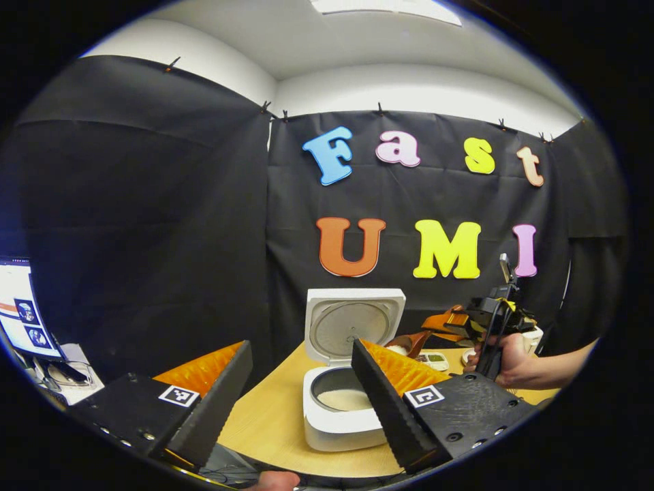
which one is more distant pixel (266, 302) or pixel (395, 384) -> My answer is pixel (266, 302).
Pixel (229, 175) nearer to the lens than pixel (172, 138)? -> no
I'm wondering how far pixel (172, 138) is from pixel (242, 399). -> They're about 102.5 cm apart.
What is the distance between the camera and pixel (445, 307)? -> 84.6 cm from the camera.
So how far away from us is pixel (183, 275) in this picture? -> That's 66.1 cm.
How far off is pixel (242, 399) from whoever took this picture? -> 41.4 cm.
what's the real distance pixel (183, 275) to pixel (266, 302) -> Just about 45.3 cm.
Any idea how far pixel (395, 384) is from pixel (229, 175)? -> Roughly 98.1 cm.
